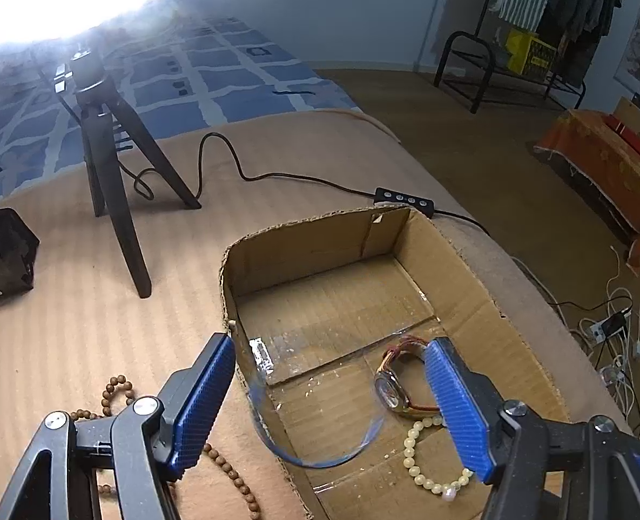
How far is the surface at <280, 2> from me, looking through this camera? approximately 1160 mm
Check which of the surface at <443, 294> and the surface at <365, 68> is farther from the camera. the surface at <365, 68>
Say how far the surface at <114, 375> is from the surface at <443, 294>. approximately 271 mm
If I drew a straight line from the surface at <85, 247> to the surface at <476, 120>, how long would it be? approximately 1650 mm
